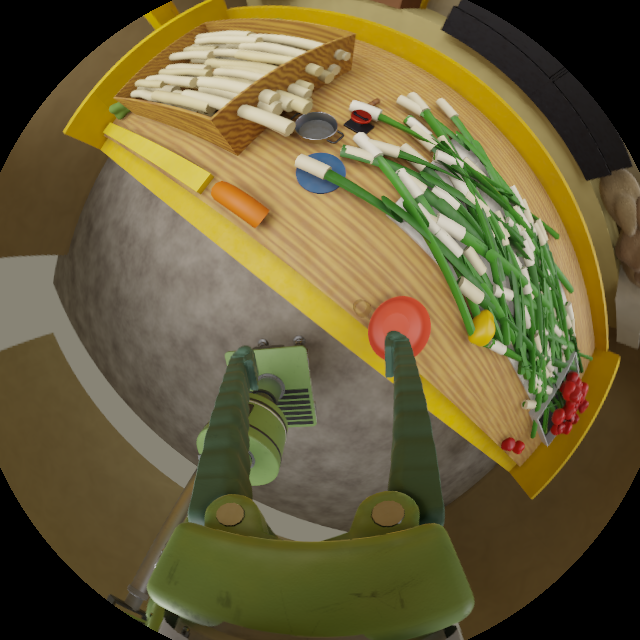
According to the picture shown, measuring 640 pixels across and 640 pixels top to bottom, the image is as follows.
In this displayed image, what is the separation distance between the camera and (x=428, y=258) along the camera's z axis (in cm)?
76.6

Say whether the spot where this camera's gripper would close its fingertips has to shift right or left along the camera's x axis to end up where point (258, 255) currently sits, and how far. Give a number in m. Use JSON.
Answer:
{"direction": "left", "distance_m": 0.257}

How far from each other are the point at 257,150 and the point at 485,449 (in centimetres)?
232.9

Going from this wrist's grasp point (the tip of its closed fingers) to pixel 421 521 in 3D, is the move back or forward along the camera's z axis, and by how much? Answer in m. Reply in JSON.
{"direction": "back", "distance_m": 0.194}

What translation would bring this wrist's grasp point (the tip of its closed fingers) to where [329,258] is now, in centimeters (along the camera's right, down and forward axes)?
(3.6, -27.1, 54.5)

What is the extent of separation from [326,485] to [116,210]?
14.091 feet

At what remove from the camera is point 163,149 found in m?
0.623

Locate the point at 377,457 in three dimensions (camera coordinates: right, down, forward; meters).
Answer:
(0.645, 1.543, 1.977)

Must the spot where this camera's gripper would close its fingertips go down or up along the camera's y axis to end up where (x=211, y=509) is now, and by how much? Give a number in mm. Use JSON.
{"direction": "down", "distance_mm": 18}

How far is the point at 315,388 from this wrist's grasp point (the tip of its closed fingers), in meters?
1.677

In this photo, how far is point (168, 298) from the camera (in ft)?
5.494

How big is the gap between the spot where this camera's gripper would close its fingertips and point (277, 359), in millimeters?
1035

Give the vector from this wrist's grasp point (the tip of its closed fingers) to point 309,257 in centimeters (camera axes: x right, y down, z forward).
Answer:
(-4.0, -27.5, 54.5)

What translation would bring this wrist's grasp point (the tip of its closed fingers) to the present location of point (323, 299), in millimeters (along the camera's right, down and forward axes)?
(14, -123, 634)

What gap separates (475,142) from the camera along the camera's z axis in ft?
1.874

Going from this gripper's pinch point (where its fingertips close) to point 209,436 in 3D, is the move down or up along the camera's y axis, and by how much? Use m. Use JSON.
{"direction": "down", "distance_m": 0.017}

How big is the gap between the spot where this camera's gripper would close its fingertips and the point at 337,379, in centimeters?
163.8

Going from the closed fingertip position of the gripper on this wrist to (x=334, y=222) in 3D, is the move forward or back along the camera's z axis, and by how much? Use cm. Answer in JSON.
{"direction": "forward", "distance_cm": 51.8}

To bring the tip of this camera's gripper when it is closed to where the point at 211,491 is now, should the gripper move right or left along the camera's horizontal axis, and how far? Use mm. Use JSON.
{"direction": "left", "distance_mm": 38}

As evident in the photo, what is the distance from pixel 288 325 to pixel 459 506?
4.203m
